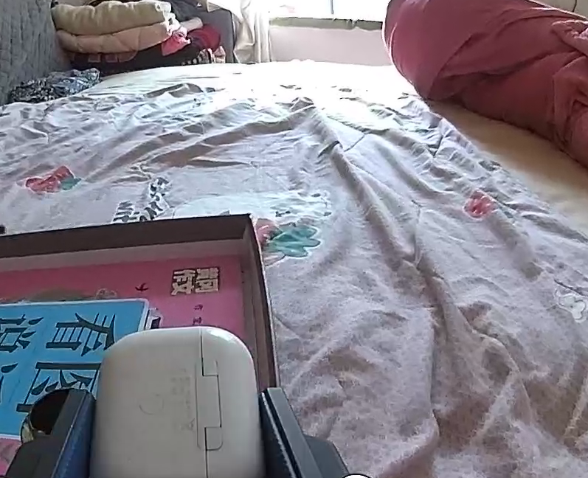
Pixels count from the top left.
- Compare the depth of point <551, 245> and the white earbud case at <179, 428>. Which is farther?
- point <551, 245>
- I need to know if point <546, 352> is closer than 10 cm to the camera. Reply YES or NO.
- NO
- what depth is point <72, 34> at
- 163.3 cm
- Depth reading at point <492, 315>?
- 25.4 cm
